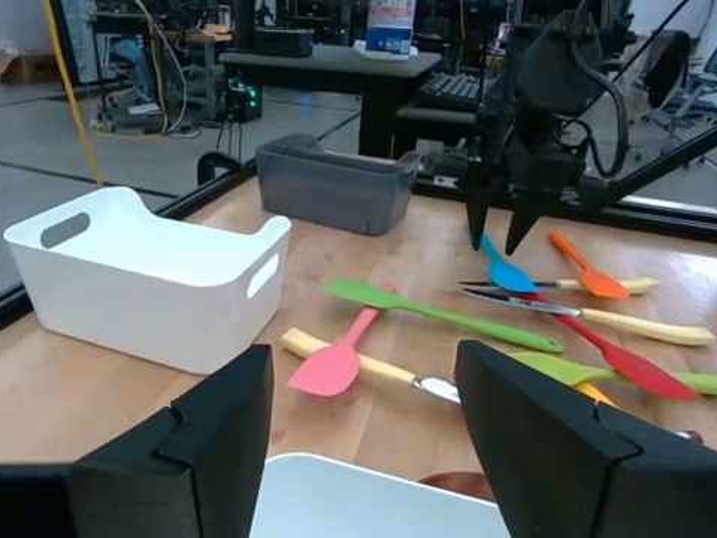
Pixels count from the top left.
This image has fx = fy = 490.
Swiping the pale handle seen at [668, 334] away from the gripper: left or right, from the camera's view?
right
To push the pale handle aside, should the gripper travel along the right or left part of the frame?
right
